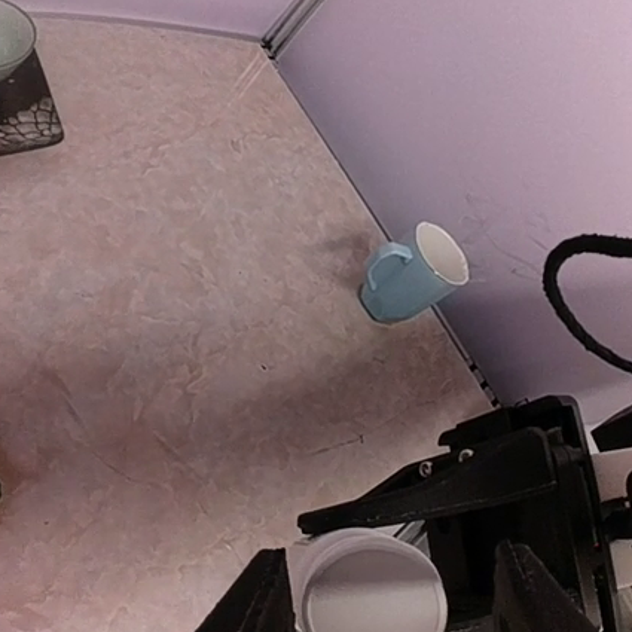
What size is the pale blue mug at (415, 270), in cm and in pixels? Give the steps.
Physical span ≈ 12.8 cm
Opposite edges: (362, 303), (457, 245)
Span in pixels = √((457 - 362)² + (303 - 245)²) = 111 px
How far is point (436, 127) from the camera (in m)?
0.738
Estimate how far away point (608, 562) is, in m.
0.154
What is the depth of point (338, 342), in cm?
55.8
